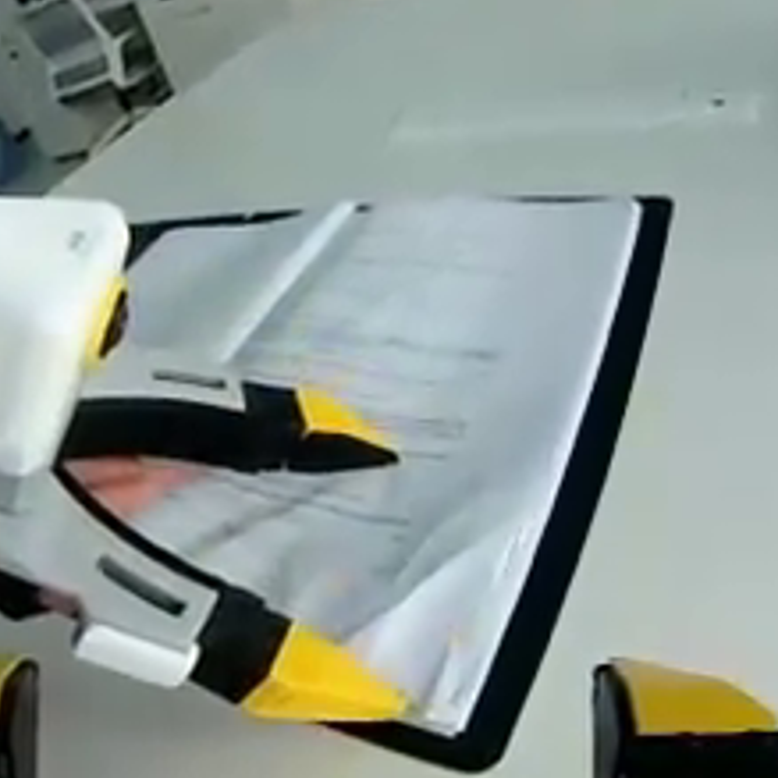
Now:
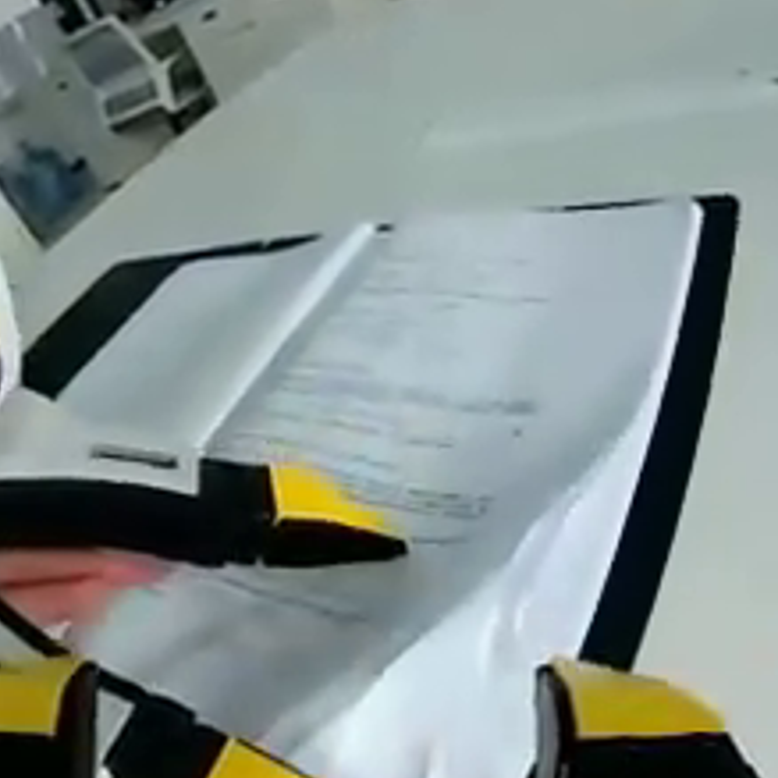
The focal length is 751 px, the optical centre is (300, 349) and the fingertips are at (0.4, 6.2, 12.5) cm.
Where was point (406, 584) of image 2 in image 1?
[397, 488]
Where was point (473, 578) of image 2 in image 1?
[454, 485]
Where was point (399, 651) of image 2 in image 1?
[394, 540]
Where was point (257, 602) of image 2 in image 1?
[270, 502]
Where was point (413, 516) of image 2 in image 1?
[403, 436]
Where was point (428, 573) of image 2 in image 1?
[415, 480]
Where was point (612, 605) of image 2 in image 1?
[564, 509]
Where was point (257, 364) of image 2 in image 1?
[256, 314]
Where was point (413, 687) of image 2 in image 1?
[411, 570]
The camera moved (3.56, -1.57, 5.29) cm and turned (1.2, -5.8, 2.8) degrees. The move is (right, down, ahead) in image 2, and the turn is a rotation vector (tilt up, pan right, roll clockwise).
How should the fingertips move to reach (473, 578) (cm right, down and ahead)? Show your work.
Match in image 1: (454, 485)
Lens distortion: too large to triangulate
Depth by eye ≈ 20.9 cm
Right of the camera ≈ 5.1 cm
Down from the camera ≈ 6.7 cm
From the fingertips = (right, down, depth) − fingertips = (5.1, 6.7, 20.9) − (0.4, 6.2, 12.5) = (4.7, 0.5, 8.4) cm
Between the fingers? no
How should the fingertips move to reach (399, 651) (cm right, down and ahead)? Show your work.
Match in image 1: (394, 540)
Lens distortion: too large to triangulate
Depth by eye ≈ 19.9 cm
Right of the camera ≈ 2.8 cm
Down from the camera ≈ 8.6 cm
From the fingertips = (right, down, depth) − fingertips = (2.8, 8.6, 19.9) − (0.4, 6.2, 12.5) = (2.4, 2.4, 7.4) cm
Between the fingers? no
